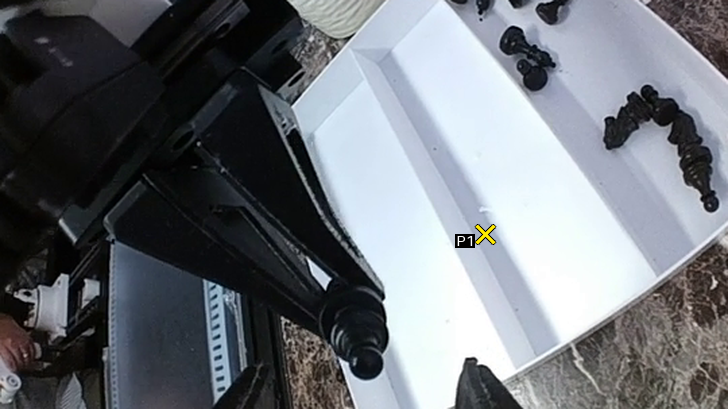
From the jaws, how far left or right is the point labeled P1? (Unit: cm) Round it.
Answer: right by 7
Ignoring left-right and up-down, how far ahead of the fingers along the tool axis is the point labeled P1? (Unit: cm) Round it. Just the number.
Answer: 16
